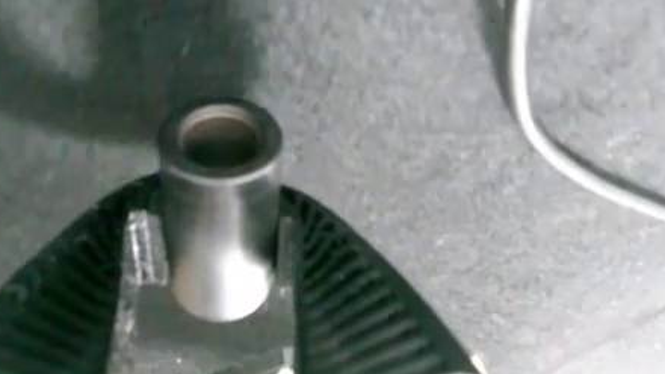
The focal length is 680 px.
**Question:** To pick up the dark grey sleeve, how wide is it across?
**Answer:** approx. 2.0 centimetres

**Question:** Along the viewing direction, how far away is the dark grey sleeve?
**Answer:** approx. 10.3 centimetres

